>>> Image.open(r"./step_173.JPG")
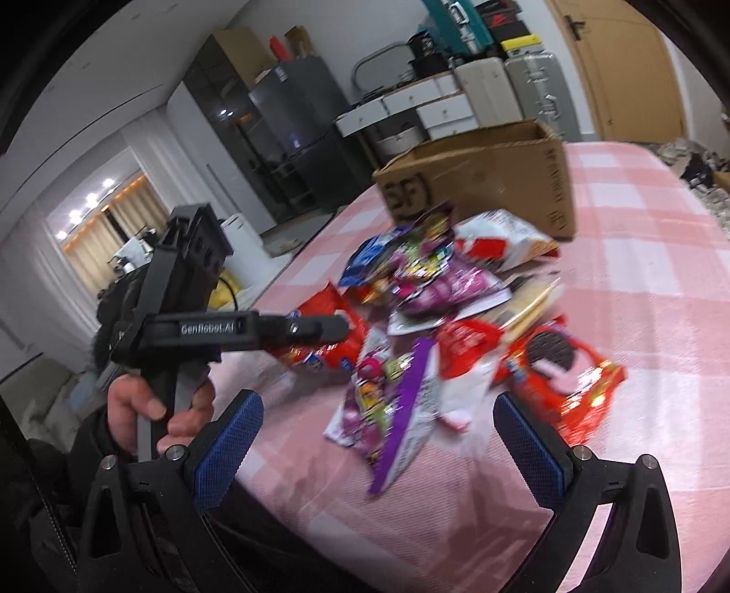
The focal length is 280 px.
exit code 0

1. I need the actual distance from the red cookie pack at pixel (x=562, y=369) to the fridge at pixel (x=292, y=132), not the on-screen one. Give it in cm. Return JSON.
{"result_cm": 283.2}
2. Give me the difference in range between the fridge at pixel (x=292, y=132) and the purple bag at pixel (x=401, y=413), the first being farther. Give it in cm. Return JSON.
{"result_cm": 200.4}
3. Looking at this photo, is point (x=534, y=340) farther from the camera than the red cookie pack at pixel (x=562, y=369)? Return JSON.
{"result": true}
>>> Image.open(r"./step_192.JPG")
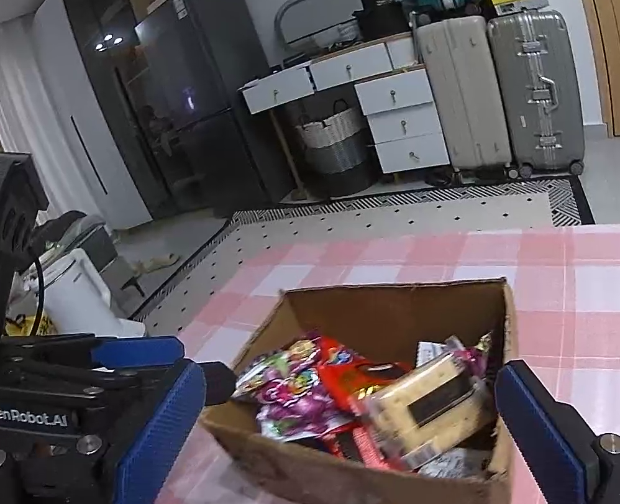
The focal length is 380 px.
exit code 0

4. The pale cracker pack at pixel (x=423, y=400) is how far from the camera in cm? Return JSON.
{"result_cm": 24.5}
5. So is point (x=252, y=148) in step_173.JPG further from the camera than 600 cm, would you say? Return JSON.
{"result": false}
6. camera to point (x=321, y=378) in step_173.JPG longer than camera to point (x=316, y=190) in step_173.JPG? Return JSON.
{"result": false}
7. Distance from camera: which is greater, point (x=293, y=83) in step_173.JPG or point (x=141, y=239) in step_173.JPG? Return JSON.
{"result": "point (x=141, y=239) in step_173.JPG"}
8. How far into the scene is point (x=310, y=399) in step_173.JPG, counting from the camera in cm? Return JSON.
{"result_cm": 26.8}
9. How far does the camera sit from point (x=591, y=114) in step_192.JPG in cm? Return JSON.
{"result_cm": 174.8}
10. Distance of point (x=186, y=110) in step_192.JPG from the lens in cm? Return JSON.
{"result_cm": 241.0}
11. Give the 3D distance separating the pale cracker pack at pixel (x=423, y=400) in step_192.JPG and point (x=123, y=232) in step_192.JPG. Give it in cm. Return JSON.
{"result_cm": 399.9}
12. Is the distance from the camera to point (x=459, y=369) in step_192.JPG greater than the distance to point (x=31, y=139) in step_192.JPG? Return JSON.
{"result": false}
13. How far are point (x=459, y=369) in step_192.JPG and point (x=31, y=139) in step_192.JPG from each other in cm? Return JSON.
{"result_cm": 409.6}
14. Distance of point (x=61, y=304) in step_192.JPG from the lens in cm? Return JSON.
{"result_cm": 79.6}
